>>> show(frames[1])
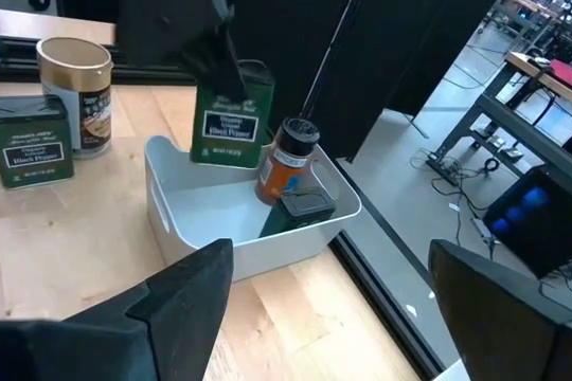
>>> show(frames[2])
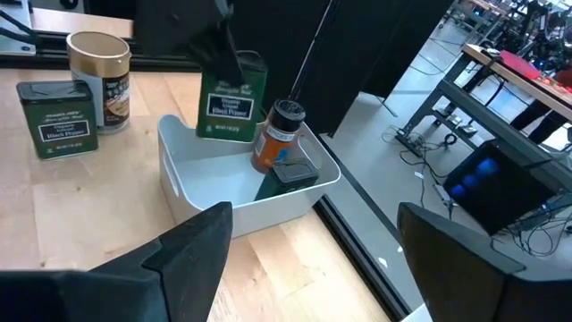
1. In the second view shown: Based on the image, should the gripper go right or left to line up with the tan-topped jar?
left
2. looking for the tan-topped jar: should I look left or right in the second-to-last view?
left
